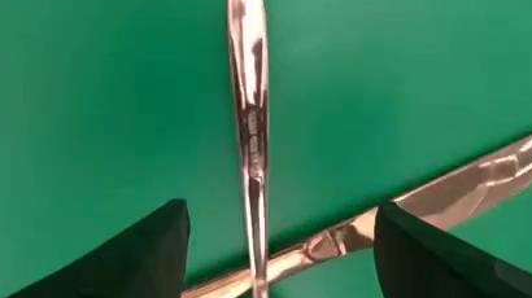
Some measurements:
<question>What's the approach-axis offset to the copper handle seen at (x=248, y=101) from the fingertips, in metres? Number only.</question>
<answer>0.023</answer>
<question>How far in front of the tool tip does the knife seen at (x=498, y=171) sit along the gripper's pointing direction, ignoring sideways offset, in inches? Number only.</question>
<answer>1.1</answer>
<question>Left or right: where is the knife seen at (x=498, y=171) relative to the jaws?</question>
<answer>right</answer>
